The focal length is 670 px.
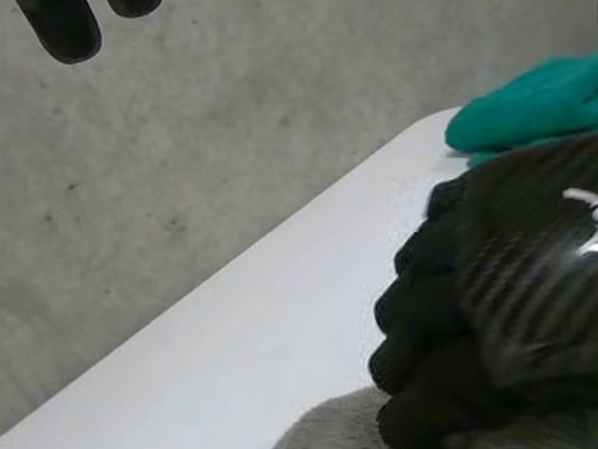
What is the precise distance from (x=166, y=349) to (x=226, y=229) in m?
0.200

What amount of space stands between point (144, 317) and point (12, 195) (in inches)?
7.38

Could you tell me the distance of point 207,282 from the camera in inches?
30.36

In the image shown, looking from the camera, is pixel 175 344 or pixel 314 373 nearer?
pixel 314 373

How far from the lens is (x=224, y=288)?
0.722 meters

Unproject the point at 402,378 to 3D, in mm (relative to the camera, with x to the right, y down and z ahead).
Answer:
(32, 48, 205)

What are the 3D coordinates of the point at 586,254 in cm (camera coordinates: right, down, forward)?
(7.3, 0.8, 16.6)

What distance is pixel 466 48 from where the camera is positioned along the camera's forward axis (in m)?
1.071

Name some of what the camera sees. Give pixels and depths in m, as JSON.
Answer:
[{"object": "white table", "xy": [214, 358], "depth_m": 0.571}, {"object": "green folded cloth", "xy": [536, 102], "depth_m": 0.599}]

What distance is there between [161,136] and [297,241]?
192mm

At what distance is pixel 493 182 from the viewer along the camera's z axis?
20.0cm

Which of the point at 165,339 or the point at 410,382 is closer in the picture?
the point at 410,382

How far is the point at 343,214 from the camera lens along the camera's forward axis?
29.80 inches

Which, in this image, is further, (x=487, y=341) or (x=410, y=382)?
(x=410, y=382)

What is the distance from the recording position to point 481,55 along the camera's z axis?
109.2 cm

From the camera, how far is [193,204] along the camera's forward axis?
0.775 metres

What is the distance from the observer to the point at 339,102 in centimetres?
90.8

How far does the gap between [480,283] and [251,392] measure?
0.338 metres
